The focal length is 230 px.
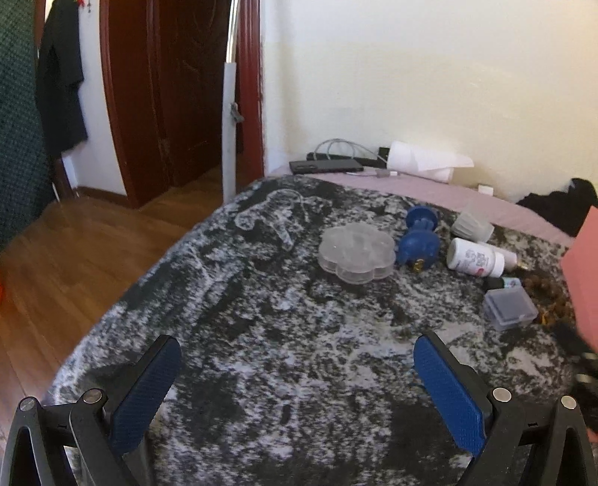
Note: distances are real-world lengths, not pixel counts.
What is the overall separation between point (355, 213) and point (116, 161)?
1578mm

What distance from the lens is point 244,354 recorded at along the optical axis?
0.232 meters

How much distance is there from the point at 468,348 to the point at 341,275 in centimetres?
16.8

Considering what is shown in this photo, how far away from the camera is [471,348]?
0.223 metres

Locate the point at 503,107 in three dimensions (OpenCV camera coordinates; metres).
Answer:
(0.500, -0.349, 0.433)

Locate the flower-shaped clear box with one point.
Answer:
[357, 254]

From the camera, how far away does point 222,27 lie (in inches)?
48.34

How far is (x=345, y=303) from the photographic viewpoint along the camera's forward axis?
0.918 ft

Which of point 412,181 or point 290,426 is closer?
point 290,426

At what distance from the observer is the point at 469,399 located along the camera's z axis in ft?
0.197

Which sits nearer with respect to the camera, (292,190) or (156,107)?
(292,190)

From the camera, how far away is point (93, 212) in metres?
1.446

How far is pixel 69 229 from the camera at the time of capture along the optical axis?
51.46 inches

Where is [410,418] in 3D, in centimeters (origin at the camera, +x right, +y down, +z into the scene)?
(9.4, 13.8, 17.7)

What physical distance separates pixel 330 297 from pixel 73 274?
52.29 inches

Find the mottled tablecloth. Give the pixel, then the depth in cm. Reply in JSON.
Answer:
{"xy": [284, 359], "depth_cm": 22.8}

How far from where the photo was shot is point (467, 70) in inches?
16.87

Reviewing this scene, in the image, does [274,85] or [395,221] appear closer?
[395,221]

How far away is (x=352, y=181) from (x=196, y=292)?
0.379 meters
